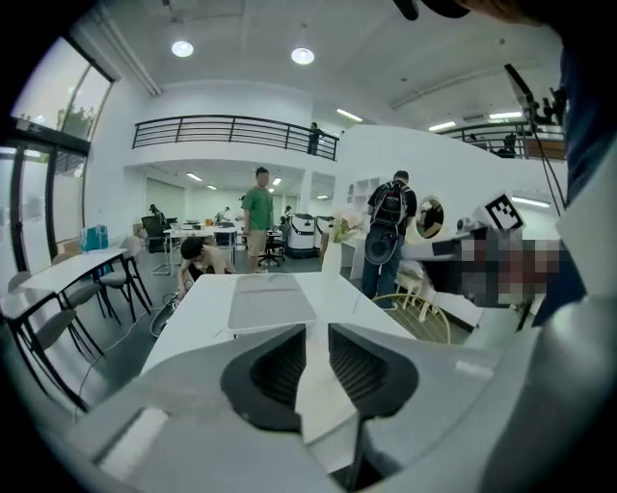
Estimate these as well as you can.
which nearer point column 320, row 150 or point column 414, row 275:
point column 414, row 275
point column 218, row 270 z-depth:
1.34 m
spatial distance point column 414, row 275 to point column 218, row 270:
2.27 m
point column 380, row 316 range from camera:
0.46 m
